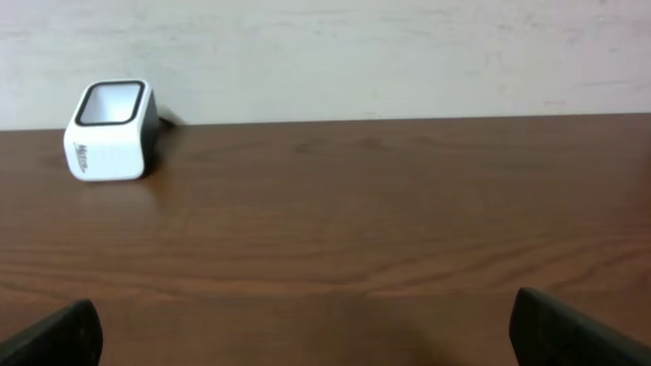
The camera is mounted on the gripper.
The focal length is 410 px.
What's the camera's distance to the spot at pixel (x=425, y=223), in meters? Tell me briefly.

The spot at pixel (x=425, y=223) sits 0.396 m from the camera.

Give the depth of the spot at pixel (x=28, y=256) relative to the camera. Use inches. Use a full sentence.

The spot at pixel (x=28, y=256) lies at roughly 13.8 in from the camera.

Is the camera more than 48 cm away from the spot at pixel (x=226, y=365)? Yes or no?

No.

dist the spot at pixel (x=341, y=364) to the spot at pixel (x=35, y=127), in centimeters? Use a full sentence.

The vector from the spot at pixel (x=341, y=364) to the spot at pixel (x=35, y=127) has a length of 58.9 cm.

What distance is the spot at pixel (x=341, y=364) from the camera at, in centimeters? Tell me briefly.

The spot at pixel (x=341, y=364) sits 26.7 cm from the camera.

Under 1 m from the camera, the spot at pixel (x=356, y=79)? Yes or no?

Yes.

